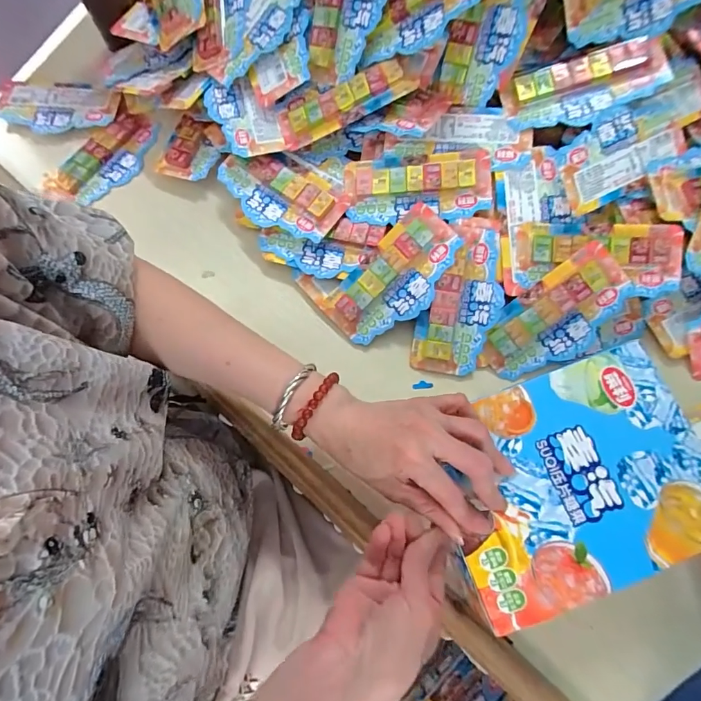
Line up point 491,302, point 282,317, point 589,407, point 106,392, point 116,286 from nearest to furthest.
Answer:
point 106,392
point 116,286
point 589,407
point 491,302
point 282,317

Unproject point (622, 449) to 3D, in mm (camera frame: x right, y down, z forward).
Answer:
(203, 74, 313)

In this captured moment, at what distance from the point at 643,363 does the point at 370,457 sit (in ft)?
0.763

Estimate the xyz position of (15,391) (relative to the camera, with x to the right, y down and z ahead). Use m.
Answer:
(-0.151, 0.018, 0.188)

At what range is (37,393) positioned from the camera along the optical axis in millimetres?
200

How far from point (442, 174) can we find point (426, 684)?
60.2 cm

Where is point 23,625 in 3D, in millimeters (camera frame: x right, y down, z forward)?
(-120, 100, 153)

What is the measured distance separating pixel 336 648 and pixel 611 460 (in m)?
0.231

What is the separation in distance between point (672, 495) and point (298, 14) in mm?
544

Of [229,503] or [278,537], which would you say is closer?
[229,503]

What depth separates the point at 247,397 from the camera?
1.085 feet

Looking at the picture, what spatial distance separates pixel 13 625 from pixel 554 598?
30.1cm

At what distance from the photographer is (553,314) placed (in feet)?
1.303

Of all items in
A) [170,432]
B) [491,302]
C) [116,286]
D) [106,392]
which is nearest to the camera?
[106,392]

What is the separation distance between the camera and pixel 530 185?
1.352ft

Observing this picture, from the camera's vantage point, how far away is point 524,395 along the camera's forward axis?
0.326m

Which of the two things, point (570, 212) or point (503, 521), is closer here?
point (503, 521)

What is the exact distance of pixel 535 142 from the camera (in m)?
0.413

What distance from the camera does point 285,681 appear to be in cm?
24.1

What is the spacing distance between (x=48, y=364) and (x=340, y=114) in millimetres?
350

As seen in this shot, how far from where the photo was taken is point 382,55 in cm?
41.2

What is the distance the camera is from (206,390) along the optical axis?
1.346 ft

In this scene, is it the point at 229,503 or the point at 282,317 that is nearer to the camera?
the point at 229,503
